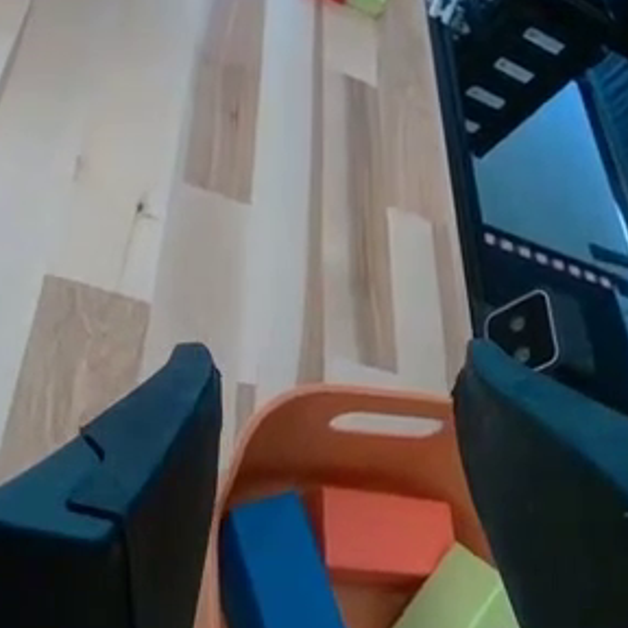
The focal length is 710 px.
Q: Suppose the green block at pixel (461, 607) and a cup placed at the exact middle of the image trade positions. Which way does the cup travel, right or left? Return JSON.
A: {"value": "right"}
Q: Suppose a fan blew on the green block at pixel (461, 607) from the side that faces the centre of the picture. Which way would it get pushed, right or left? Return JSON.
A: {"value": "right"}
